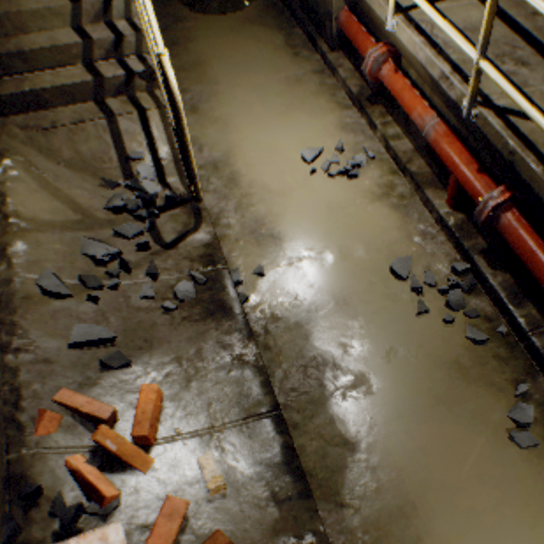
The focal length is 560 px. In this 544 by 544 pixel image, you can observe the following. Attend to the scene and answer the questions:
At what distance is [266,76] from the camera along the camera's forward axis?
6.06 m

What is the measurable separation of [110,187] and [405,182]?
2.34 meters

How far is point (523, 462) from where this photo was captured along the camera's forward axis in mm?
2957

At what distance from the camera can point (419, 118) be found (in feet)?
14.9

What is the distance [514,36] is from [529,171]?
5.03ft

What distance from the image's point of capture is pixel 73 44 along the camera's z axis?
4864 mm

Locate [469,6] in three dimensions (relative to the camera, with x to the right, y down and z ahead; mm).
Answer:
(1557, -2007, 4621)

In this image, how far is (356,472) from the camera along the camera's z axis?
3.01 meters

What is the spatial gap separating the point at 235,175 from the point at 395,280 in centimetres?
174

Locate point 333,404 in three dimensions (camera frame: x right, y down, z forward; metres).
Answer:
(0.38, 0.82, 3.34)

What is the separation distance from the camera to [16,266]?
369 centimetres

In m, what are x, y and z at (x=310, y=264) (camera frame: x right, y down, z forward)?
(0.30, -0.02, 4.19)

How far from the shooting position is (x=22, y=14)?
4.89m

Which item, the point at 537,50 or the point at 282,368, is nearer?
the point at 282,368

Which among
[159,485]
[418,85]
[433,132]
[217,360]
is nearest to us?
[159,485]

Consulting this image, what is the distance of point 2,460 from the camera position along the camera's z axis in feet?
8.90

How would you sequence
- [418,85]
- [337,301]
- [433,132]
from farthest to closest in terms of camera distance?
[418,85], [433,132], [337,301]

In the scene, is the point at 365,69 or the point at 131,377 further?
the point at 365,69

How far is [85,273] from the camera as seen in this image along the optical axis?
388cm

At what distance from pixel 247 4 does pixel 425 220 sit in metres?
4.04

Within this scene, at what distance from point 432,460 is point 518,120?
215 cm

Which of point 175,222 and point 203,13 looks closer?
point 175,222

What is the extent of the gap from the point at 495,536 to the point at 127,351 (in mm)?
2360
